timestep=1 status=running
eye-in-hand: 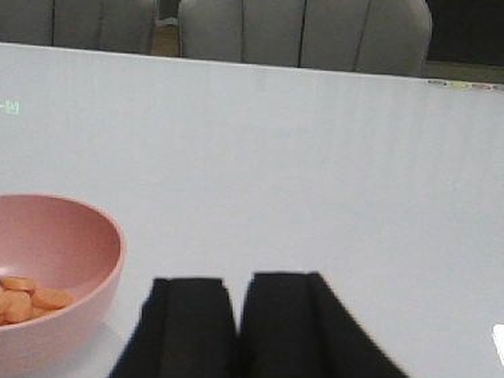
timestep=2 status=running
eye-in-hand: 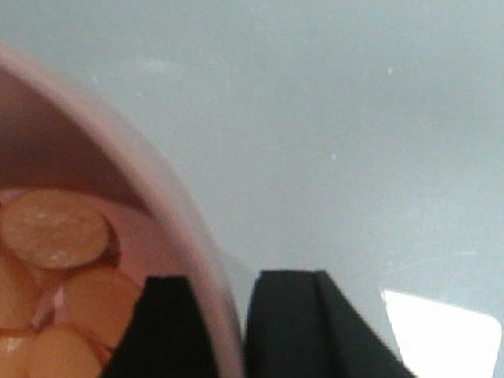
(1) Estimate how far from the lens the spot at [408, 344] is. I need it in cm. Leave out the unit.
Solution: 19.8
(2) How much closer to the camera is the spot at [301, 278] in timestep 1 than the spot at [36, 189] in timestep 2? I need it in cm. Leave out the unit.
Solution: 3.5
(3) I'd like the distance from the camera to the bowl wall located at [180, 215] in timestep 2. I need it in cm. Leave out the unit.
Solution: 18.6
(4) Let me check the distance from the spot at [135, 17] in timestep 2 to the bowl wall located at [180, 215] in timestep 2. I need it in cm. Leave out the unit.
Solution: 6.1
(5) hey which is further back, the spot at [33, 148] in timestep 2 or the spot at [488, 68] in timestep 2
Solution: spot at [488, 68] in timestep 2
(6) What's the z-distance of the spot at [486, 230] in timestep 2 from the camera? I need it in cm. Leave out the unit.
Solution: 19.3
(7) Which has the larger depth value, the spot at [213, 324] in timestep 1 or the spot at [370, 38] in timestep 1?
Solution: spot at [370, 38] in timestep 1
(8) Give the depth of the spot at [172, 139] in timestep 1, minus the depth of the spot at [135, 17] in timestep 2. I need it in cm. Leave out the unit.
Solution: 46.4
